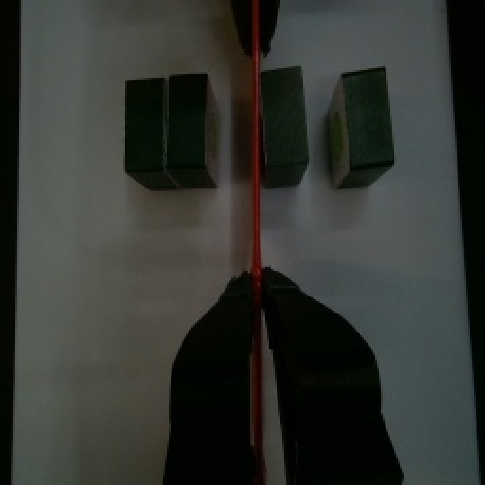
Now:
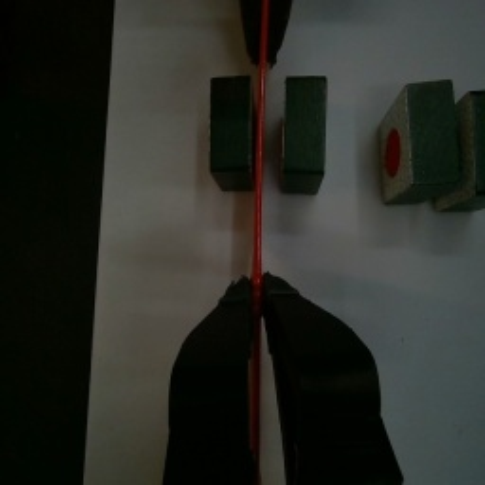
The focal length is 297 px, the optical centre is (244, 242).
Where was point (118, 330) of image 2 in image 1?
[47, 330]
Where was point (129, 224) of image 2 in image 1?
[54, 229]
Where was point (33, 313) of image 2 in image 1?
out of view
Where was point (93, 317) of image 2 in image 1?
[23, 321]
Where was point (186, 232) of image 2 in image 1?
[107, 231]
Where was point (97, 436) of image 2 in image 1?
[30, 435]
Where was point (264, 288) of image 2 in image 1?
on the gripper
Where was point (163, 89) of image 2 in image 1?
[80, 100]
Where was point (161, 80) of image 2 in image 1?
[78, 91]
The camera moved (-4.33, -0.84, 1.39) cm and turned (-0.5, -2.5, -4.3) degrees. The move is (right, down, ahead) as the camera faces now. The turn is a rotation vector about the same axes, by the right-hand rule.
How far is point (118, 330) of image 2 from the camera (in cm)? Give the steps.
Match in image 1: (47, 330)
Lens distortion: small, but non-square pixels can throw off triangulation
Estimated depth ≈ 17.6 cm
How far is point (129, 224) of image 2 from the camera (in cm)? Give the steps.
Match in image 1: (54, 229)
Lens distortion: small
Corrected for the turn = (54, 229) rotated by (0.5, 2.5, 4.3) degrees = (73, 213)
Disparity in x = 73 - 129 = -56 px
Pixels from centre = 73 - 244 = -171 px
Depth = (focal length × move right - pixels from centre × move ahead) / disparity = (297 × (-4.33) - (-171) × 1.39) / (-56) = (-1286.01 - (-237.69)) / (-56) = -1048.32 / (-56) = 18.7 cm
